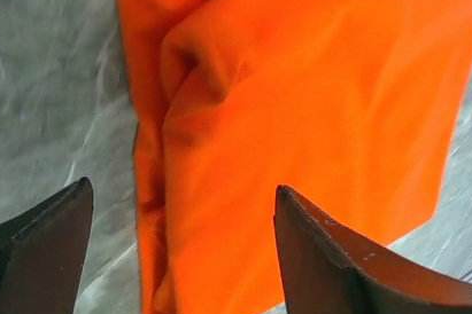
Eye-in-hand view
To grasp the orange-red cloth at (302, 65), the jaws have to slide right.
The fingertips would draw even with the orange-red cloth at (302, 65) after a forward move of 0.058 metres.
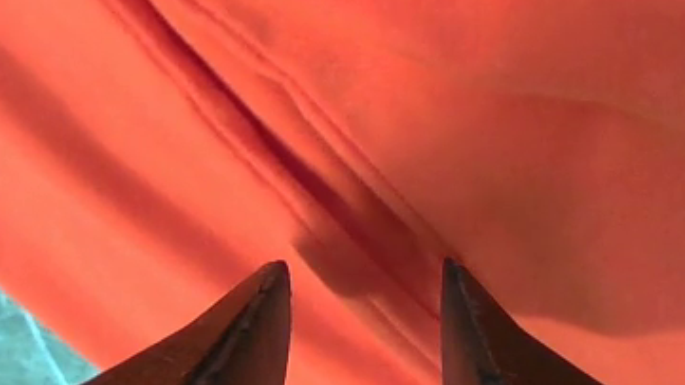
To grasp the orange-red cloth at (604, 19), the jaws have to slide right.
The fingertips would draw even with the orange-red cloth at (604, 19) after a forward move of 0.012 metres.
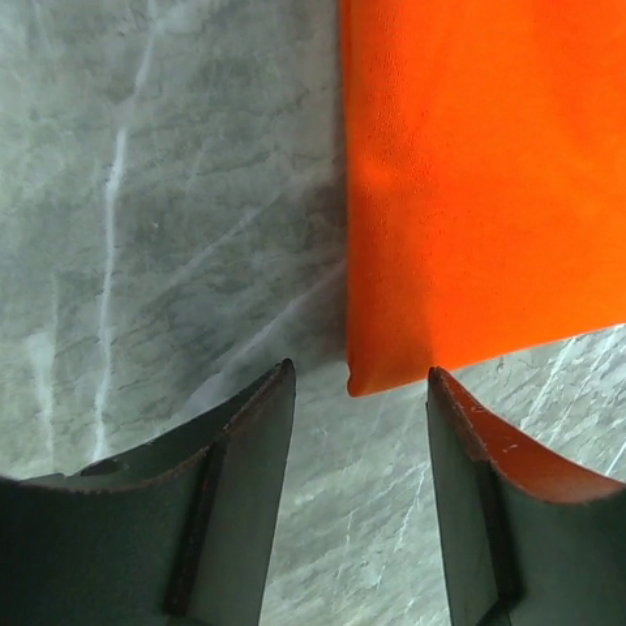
To grasp the orange-red cloth at (562, 162), the jaws have to slide right.
The fingertips would draw even with the orange-red cloth at (562, 162) after a forward move of 0.061 metres.
